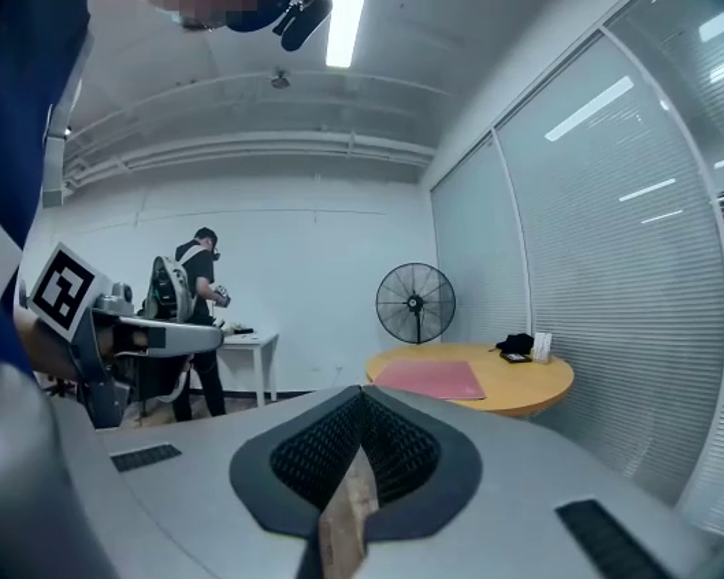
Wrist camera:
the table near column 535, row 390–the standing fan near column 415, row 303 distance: 1.4 m
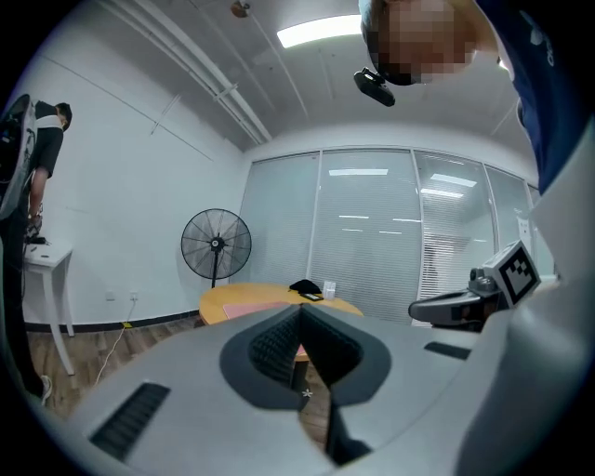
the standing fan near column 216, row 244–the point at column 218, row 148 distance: 1.3 m
